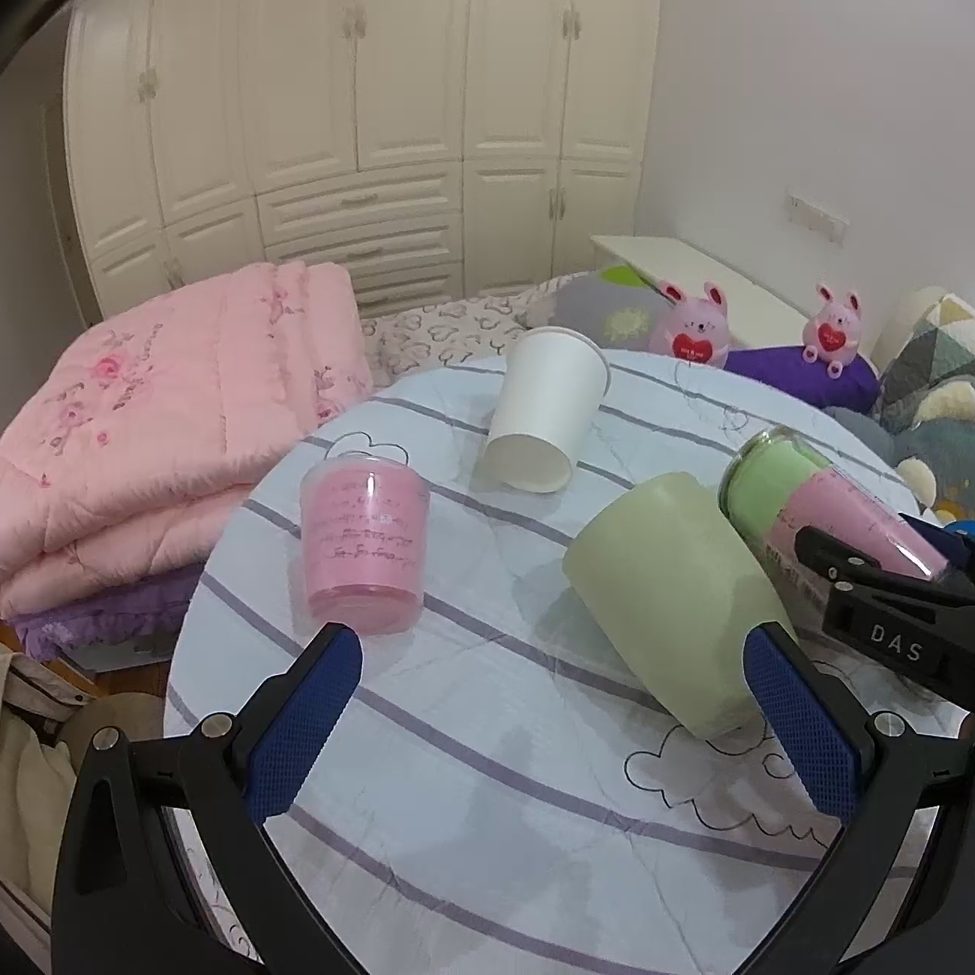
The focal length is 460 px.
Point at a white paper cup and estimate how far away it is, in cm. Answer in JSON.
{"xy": [544, 413], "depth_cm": 25.3}
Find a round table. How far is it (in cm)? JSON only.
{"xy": [484, 751], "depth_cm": 17.6}
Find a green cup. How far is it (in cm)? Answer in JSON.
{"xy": [672, 593], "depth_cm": 16.9}
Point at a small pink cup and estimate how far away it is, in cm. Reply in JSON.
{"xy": [360, 544], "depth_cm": 18.6}
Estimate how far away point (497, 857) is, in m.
0.143
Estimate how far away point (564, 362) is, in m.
0.273
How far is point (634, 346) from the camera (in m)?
1.032
